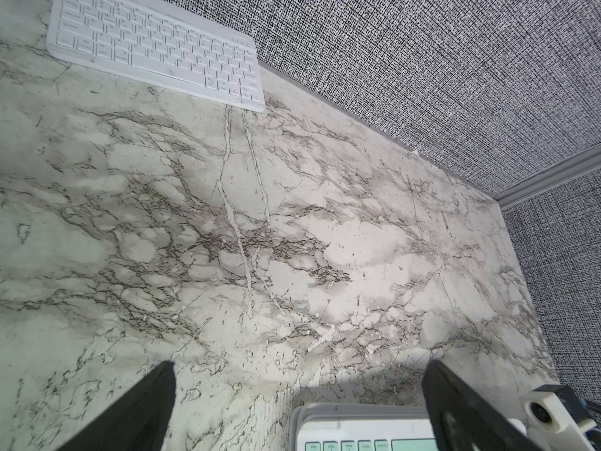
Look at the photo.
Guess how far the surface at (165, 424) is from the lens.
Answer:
approx. 3.4 in
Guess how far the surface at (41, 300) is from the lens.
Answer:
approx. 7.4 in
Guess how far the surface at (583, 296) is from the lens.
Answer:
approx. 22.8 in
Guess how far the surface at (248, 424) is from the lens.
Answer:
approx. 8.9 in
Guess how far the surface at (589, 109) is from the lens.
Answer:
approx. 21.3 in
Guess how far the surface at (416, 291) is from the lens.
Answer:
approx. 16.2 in
